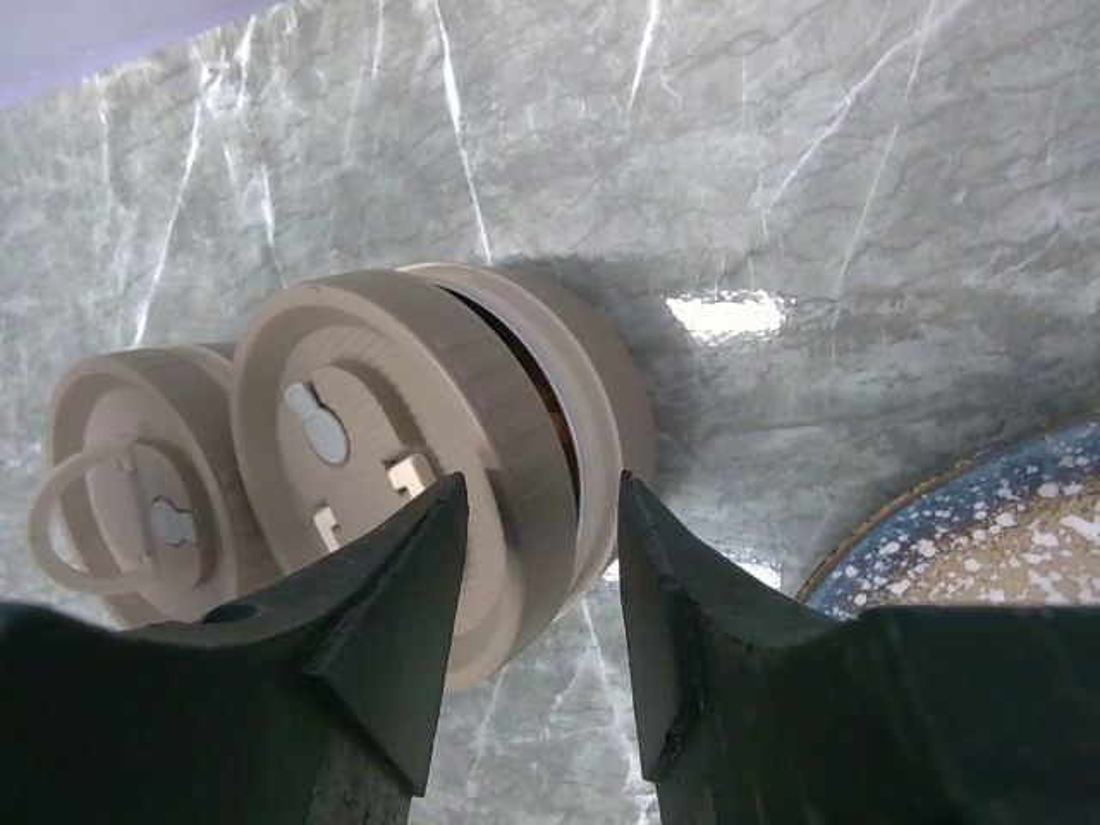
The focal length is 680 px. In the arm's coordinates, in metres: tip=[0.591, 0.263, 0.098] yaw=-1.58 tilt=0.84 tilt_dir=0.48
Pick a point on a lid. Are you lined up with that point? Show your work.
Lid: at (375, 387)
Where the gripper would land if it went straight down: (550, 486)
Offset right in the picture ≈ -0.044 m
Offset up in the picture ≈ 0.022 m
Picture right, in the arm's axes = (cos(yaw), sin(yaw)) = (cos(-1.58), sin(-1.58)) = (-0.009, -1.000)
Picture up, in the arm's axes = (-sin(yaw), cos(yaw)) = (1.000, -0.009)
Move = offset right × picture right + offset up × picture up = -0.044 × (-0.009, -1.000) + 0.022 × (1.000, -0.009) = (0.022, 0.044) m
Goal = tip + move = (0.591, 0.263) + (0.022, 0.044) = (0.613, 0.307) m
Length of the move = √(0.022² + 0.044²) = 0.049 m
Lined up (within 0.02 m)? 0.049 ≥ 0.02, so no
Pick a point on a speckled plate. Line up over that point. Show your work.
Speckled plate: at (1002, 531)
Where the gripper would land if it went straight down: (550, 486)
Offset right in the picture ≈ 0.094 m
Offset up in the picture ≈ -0.014 m
Picture right, in the arm's axes = (cos(yaw), sin(yaw)) = (cos(-1.58), sin(-1.58)) = (-0.009, -1.000)
Picture up, in the arm's axes = (-sin(yaw), cos(yaw)) = (1.000, -0.009)
Move = offset right × picture right + offset up × picture up = 0.094 × (-0.009, -1.000) + (-0.014) × (1.000, -0.009) = (-0.015, -0.094) m
Goal = tip + move = (0.591, 0.263) + (-0.015, -0.094) = (0.576, 0.169) m
Length of the move = √((-0.015)² + (-0.094)²) = 0.095 m
Lined up before the move (within 0.02 m)? 0.095 ≥ 0.02, so no
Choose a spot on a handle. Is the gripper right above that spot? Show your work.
Handle: at (78, 464)
Where the gripper would land if it went straight down: (550, 486)
Offset right in the picture ≈ -0.177 m
Offset up in the picture ≈ -0.013 m, ignoring height (the point only appears above the landing spot because of the viewpoint)
Picture right, in the arm's axes = (cos(yaw), sin(yaw)) = (cos(-1.58), sin(-1.58)) = (-0.009, -1.000)
Picture up, in the arm's axes = (-sin(yaw), cos(yaw)) = (1.000, -0.009)
Move = offset right × picture right + offset up × picture up = -0.177 × (-0.009, -1.000) + (-0.013) × (1.000, -0.009) = (-0.011, 0.177) m
Goal = tip + move = (0.591, 0.263) + (-0.011, 0.177) = (0.580, 0.440) m
Length of the move = √((-0.011)² + 0.177²) = 0.177 m
Lined up (within 0.02 m)? 0.177 ≥ 0.02, so no
